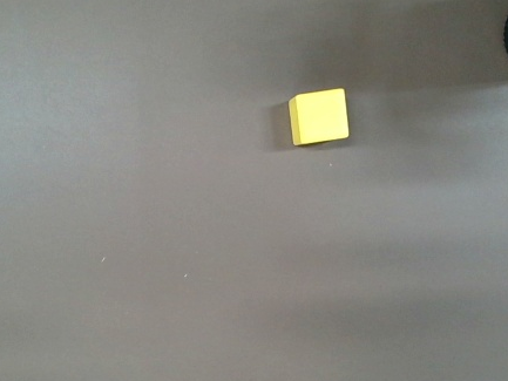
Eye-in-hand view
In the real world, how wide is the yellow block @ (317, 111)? Approximately 2.2 inches.
